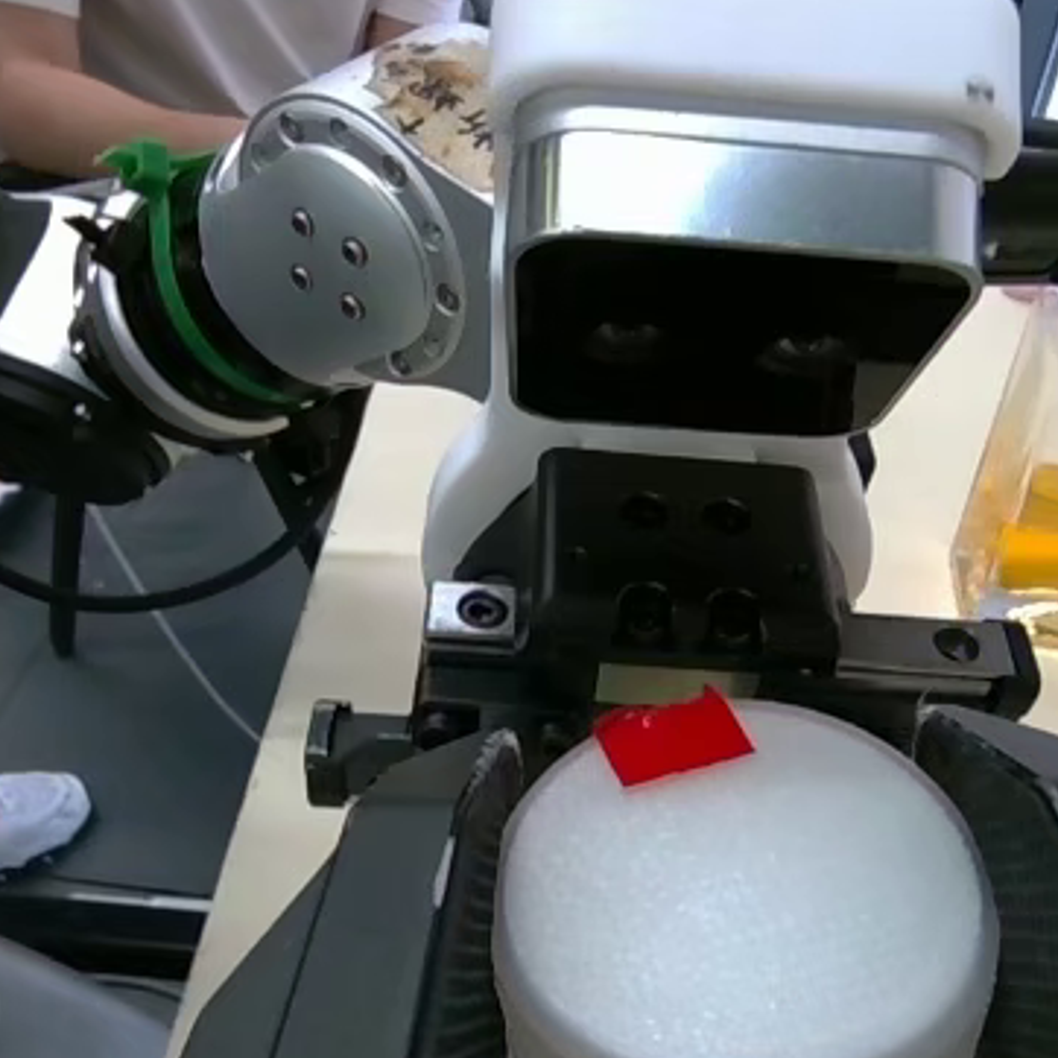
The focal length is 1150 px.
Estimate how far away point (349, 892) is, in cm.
7.3
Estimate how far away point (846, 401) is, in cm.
11.3
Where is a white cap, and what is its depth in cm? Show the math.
Position in the image: (743, 951)
Opposite edges: (507, 1022), (989, 994)
Size in pixels = sqrt((989 - 507)^2 + (1022 - 994)^2) = 483 px
True size ≈ 3.3 cm
Depth = focal length * true size / size in pixels = 1150 * 3.3 / 483 = 7.9 cm
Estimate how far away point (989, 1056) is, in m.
0.086
